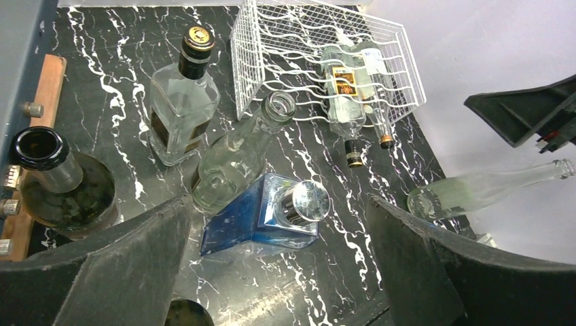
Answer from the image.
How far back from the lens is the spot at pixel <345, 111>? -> 62.0 centimeters
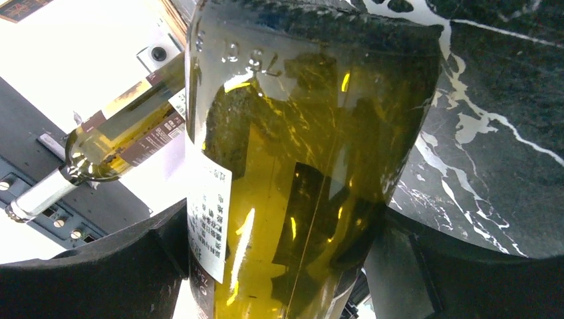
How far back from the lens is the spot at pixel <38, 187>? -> 31.1 centimeters
